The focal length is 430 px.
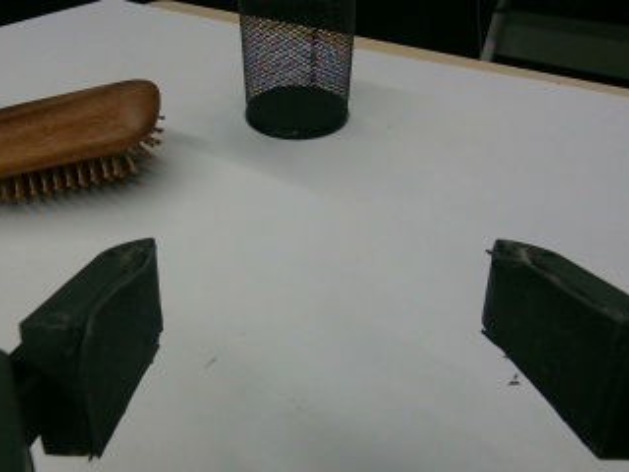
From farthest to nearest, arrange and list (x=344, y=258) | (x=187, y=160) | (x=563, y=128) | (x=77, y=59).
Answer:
(x=77, y=59) > (x=563, y=128) > (x=187, y=160) > (x=344, y=258)

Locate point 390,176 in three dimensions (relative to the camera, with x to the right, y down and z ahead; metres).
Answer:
(0.049, -0.039, 0.285)

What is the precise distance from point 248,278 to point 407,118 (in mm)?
203

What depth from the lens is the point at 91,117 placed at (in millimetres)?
234

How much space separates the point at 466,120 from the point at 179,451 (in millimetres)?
306

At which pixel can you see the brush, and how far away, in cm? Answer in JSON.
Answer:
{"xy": [54, 126], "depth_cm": 23.1}

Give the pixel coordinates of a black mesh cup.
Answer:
(295,63)

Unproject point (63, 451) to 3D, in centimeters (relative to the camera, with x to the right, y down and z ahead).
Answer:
(-3.9, 3.4, 6.4)

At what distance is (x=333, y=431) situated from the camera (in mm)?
160

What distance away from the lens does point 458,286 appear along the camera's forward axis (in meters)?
0.216

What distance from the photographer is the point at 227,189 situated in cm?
26.9

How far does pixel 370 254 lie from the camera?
0.754ft

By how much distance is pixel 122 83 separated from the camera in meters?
0.252

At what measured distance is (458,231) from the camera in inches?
9.70

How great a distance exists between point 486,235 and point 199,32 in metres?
0.420

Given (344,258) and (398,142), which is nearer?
(344,258)

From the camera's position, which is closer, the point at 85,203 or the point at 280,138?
the point at 85,203

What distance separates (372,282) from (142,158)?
0.186m

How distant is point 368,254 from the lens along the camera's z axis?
230 mm
